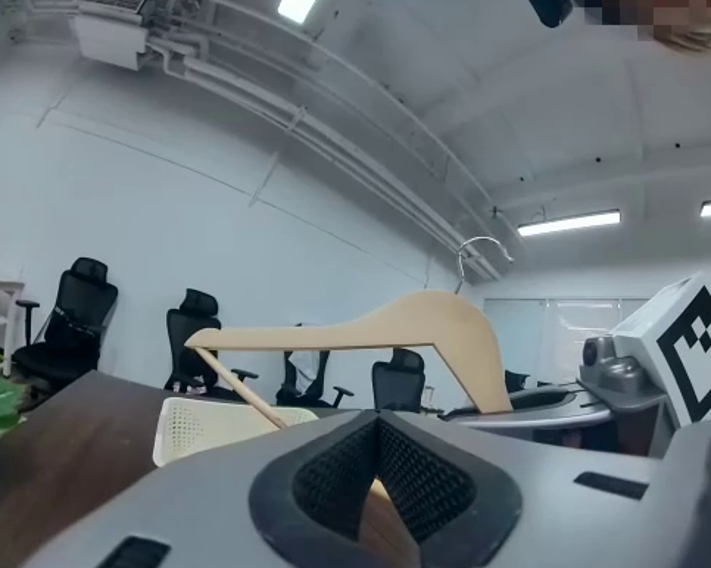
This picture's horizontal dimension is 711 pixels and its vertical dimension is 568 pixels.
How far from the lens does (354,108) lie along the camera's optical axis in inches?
76.69

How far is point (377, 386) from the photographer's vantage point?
141.8cm

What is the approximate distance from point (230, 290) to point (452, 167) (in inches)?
124.35

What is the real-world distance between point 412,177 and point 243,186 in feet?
7.367

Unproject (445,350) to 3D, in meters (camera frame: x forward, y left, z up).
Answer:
(0.151, -0.066, -0.049)

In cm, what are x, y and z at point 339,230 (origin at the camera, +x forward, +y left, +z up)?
(249.7, 18.6, 60.9)

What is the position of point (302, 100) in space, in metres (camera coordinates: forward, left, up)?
(2.094, 0.611, 2.027)

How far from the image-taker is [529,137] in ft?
6.614

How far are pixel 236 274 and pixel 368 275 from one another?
4.703 feet

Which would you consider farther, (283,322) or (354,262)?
(354,262)

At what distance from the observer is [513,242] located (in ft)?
11.328

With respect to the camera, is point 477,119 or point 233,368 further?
point 477,119

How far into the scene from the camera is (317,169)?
2414mm

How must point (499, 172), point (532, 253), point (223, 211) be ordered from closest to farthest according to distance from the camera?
1. point (223, 211)
2. point (499, 172)
3. point (532, 253)

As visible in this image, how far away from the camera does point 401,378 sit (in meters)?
1.537

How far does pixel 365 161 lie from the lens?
202.4 cm

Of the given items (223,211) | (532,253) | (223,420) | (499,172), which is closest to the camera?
(223,420)

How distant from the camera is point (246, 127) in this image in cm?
201.2

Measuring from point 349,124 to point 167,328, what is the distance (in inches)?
109.56

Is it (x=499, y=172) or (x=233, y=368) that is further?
(x=499, y=172)

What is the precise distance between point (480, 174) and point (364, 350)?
2952 mm

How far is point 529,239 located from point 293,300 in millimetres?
3899

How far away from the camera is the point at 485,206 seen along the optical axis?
125.55 inches
